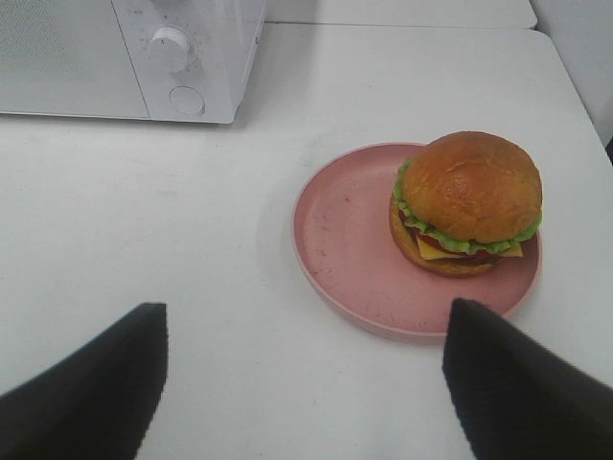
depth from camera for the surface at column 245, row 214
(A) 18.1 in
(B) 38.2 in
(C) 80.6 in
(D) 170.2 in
(A)
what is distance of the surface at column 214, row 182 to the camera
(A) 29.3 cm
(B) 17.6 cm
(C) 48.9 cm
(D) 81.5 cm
(C)
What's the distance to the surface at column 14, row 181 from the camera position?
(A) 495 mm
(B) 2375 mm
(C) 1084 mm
(A)
